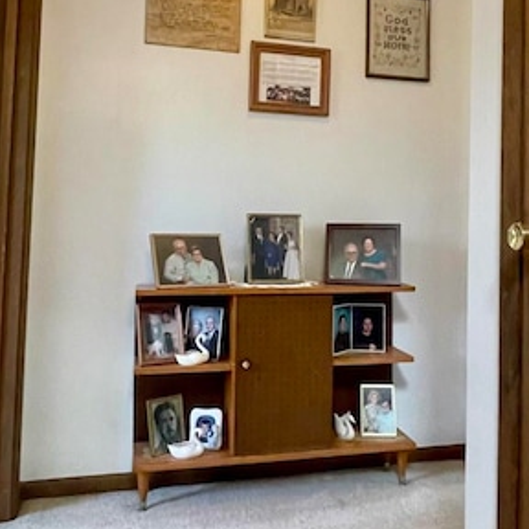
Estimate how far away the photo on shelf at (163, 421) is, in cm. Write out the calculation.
Opposite edges: (163, 396), (168, 454)
Actual span ~ 20.0 cm
Span in pixels = sqrt((168 - 163)**2 + (454 - 396)**2) = 58 px
Focal length ~ 650 px
Distance from the camera = focal length * actual span / span in pixels = 650 * 20.0 / 58 = 224.1 cm
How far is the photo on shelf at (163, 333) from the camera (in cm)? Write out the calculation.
Opposite edges: (159, 304), (159, 362)
Actual span ~ 19.9 cm
Span in pixels = 362 - 304 = 58 px
Distance from the camera = focal length * actual span / span in pixels = 650 * 19.9 / 58 = 223.0 cm
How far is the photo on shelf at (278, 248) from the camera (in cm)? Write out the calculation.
Opposite edges: (274, 213), (274, 284)
Actual span ~ 26.3 cm
Span in pixels = 284 - 213 = 71 px
Distance from the camera = focal length * actual span / span in pixels = 650 * 26.3 / 71 = 240.8 cm
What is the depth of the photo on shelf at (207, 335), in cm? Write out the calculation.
Opposite edges: (211, 304), (211, 360)
Actual span ~ 19.7 cm
Span in pixels = 360 - 304 = 56 px
Distance from the camera = focal length * actual span / span in pixels = 650 * 19.7 / 56 = 228.7 cm
